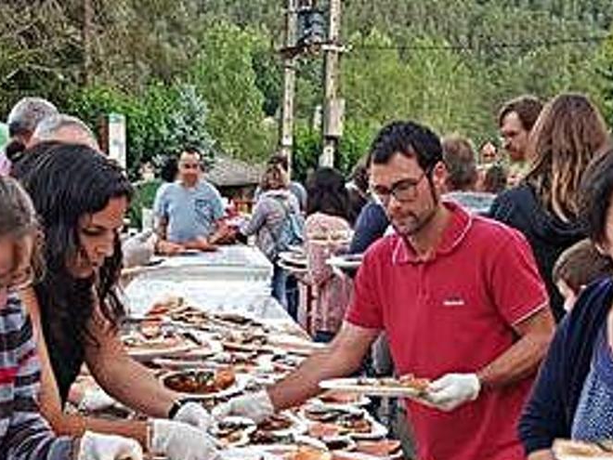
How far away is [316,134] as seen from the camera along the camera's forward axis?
3425 centimetres

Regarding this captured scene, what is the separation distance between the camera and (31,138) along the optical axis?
4503 mm

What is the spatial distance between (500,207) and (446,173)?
2.44 feet

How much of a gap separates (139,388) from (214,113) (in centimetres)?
4867

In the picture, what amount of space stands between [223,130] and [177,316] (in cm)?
4853

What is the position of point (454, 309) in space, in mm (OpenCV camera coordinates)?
(300, 162, 2845)

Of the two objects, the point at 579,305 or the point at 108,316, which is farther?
the point at 108,316

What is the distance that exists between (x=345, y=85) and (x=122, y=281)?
53.0 m

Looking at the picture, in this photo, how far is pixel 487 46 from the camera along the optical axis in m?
68.3

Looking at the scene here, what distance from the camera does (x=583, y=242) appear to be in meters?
3.09

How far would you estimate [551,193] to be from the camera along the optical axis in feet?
11.9

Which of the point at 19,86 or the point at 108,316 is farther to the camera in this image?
the point at 19,86

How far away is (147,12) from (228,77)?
27.5 metres

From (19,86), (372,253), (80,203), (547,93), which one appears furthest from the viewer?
(547,93)

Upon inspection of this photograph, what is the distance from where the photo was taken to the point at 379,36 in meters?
56.7

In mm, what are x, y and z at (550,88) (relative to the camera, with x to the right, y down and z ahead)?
(10238, -5928, 58998)

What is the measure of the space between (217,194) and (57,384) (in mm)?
6362

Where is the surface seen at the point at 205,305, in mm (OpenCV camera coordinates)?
(-413, 309, 5767)

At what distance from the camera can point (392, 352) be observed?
3017 millimetres

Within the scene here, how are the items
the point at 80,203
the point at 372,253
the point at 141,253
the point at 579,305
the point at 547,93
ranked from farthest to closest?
the point at 547,93 > the point at 141,253 > the point at 372,253 > the point at 80,203 > the point at 579,305

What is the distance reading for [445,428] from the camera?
2884mm

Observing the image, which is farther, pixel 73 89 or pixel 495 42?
pixel 495 42

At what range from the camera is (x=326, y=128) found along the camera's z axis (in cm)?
1945
